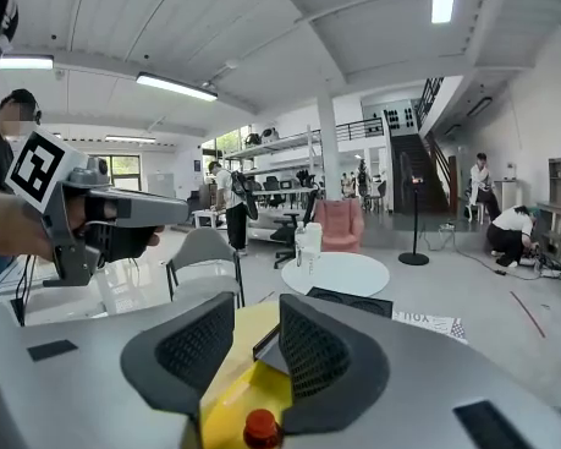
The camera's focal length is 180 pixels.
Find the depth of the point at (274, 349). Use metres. 0.303 m.
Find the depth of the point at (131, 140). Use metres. 3.253 m.
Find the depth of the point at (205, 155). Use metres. 5.357 m.
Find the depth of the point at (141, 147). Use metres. 4.306 m.
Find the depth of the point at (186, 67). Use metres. 1.831 m.
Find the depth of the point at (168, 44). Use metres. 1.308 m.
